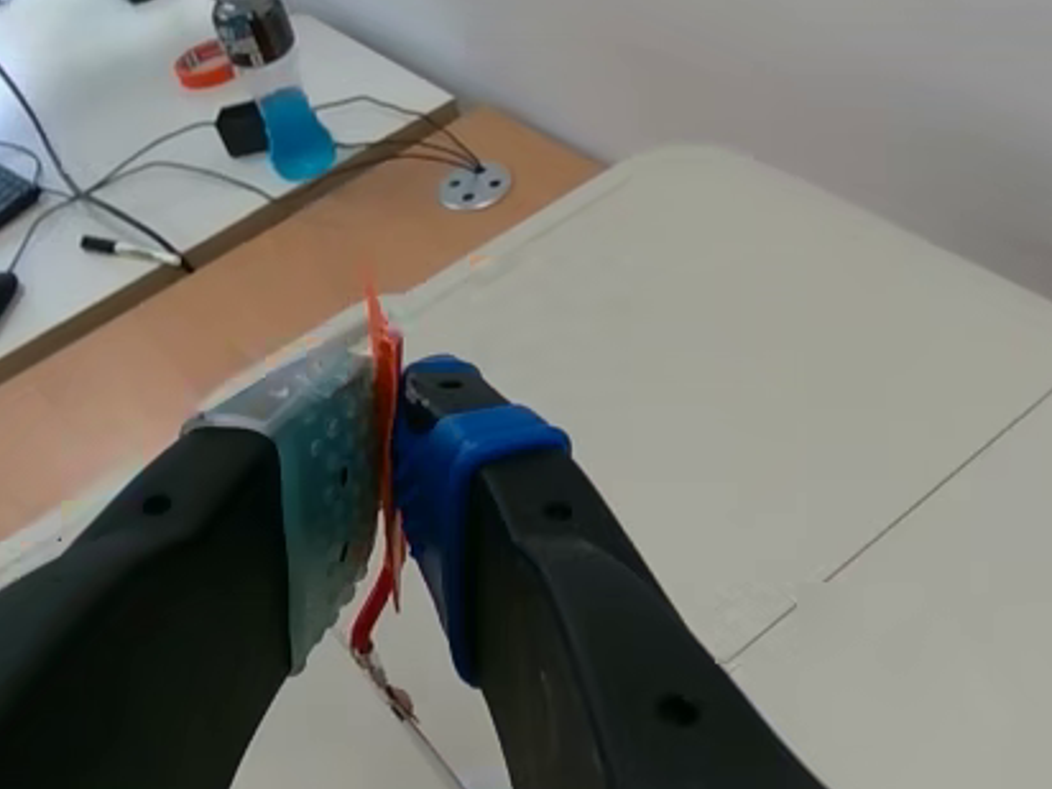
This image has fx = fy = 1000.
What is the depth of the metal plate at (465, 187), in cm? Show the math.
True span ≈ 7.2 cm
Opposite edges: (439, 194), (512, 182)
Span in pixels = √((512 − 439)² + (194 − 182)²) = 74 px
Depth = focal length × true span ÷ span in pixels = 1000 × 7.2 ÷ 74 = 97.3 cm
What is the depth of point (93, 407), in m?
0.876
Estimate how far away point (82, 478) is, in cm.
81.4
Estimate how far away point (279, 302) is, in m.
0.919
